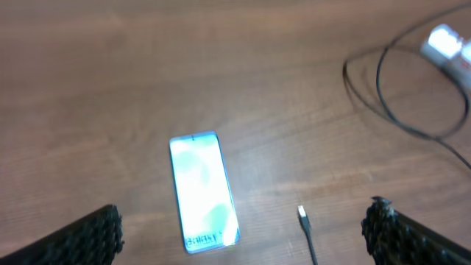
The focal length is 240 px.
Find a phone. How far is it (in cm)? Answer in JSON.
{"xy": [208, 218], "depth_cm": 33.3}
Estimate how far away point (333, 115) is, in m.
0.42
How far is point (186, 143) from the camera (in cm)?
36.8
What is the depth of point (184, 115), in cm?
39.3
